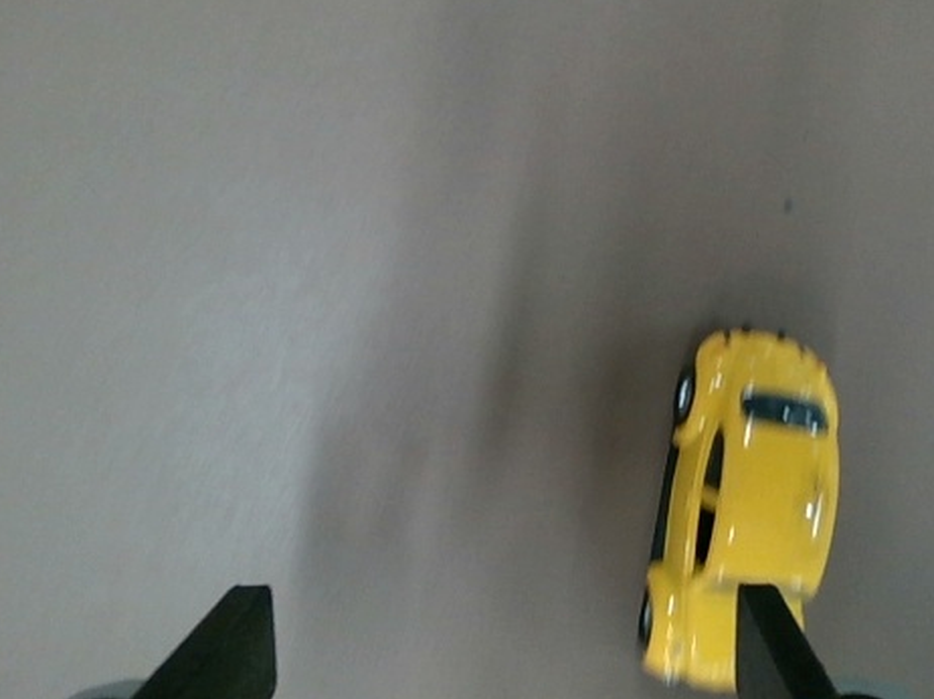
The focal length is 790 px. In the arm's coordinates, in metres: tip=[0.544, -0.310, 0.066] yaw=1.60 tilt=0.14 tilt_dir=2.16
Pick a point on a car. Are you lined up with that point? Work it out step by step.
Car: at (757, 500)
Spot straight below the gripper: (492, 506)
Offset right in the picture ≈ 0.071 m
Offset up in the picture ≈ 0.007 m
Picture right, in the arm's axes = (cos(yaw), sin(yaw)) = (cos(1.60), sin(1.60)) = (-0.029, 1.000)
Picture up, in the arm's axes = (-sin(yaw), cos(yaw)) = (-1.000, -0.029)
Move = offset right × picture right + offset up × picture up = 0.071 × (-0.029, 1.000) + 0.007 × (-1.000, -0.029) = (-0.009, 0.071) m
Target = tip + move = (0.544, -0.310) + (-0.009, 0.071) = (0.535, -0.239) m
Distance to move = √((-0.009)² + 0.071²) = 0.072 m
Lined up (within 0.02 m)? 0.072 ≥ 0.02, so no
